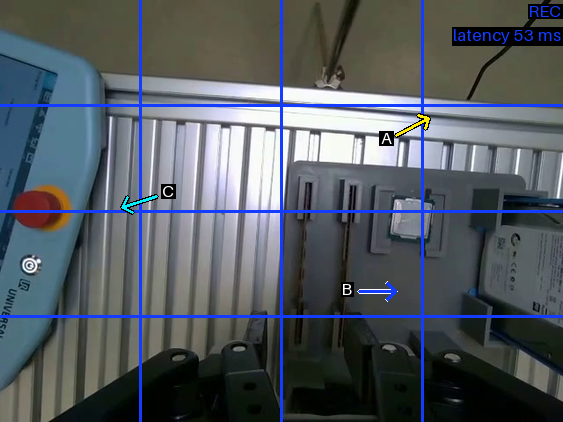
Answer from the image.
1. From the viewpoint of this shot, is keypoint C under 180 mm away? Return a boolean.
False
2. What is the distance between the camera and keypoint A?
Approximately 305 mm
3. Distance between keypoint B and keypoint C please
Approximately 253 mm
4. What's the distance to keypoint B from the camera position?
Approximately 305 mm
